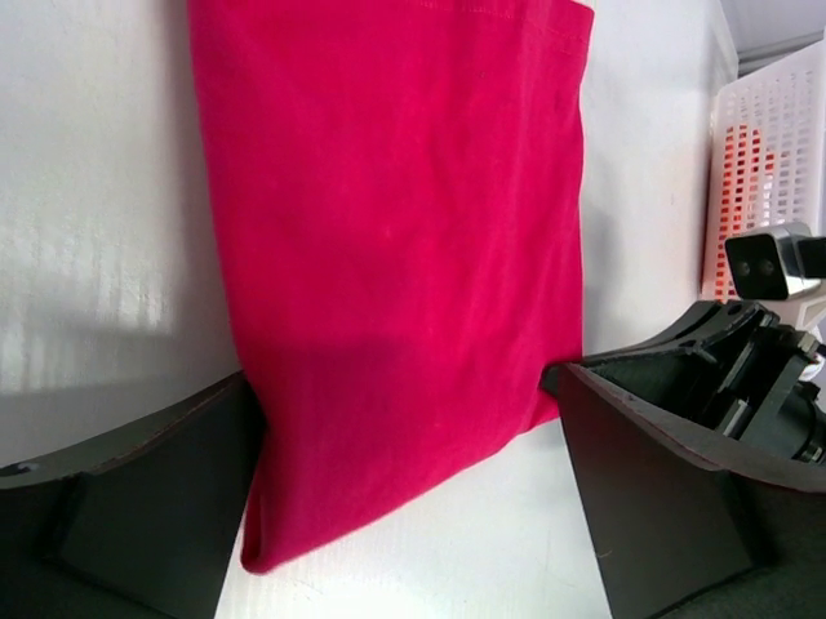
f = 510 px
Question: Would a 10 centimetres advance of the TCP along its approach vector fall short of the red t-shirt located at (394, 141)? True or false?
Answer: false

